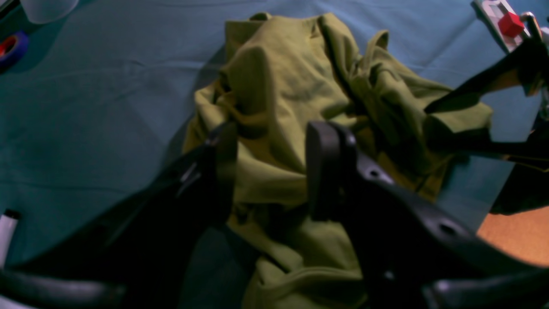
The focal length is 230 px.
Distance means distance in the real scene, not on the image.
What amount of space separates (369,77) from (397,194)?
0.701 feet

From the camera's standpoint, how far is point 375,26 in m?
0.355

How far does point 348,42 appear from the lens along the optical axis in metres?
0.264

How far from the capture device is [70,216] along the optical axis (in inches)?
8.48

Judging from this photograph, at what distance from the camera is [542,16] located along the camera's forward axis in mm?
429

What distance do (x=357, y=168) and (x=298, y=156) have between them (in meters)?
0.106

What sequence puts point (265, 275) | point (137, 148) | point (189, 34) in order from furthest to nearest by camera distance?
point (189, 34) → point (137, 148) → point (265, 275)

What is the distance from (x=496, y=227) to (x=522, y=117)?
1.104m

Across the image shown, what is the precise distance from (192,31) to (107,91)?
13.2cm

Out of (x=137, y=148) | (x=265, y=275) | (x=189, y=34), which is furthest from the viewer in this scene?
(x=189, y=34)

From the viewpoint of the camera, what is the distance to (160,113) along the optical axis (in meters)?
0.264

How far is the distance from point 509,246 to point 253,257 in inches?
56.57

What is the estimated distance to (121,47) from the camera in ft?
0.956

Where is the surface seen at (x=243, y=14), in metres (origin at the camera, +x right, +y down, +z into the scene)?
(-0.052, -0.206, 0.336)

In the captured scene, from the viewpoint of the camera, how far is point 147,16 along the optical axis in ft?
1.034

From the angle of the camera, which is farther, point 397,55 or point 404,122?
point 397,55

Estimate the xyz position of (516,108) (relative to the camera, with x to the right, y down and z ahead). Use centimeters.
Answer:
(34.7, -7.1, 33.5)

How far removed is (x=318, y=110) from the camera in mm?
214

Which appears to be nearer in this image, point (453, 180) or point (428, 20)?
point (453, 180)

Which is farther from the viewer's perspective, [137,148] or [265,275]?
[137,148]

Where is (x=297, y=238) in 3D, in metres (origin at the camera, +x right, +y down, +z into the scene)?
(0.017, 0.076, 0.216)

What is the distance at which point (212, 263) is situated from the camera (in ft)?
0.705

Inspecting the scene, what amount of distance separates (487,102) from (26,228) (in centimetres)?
56.3
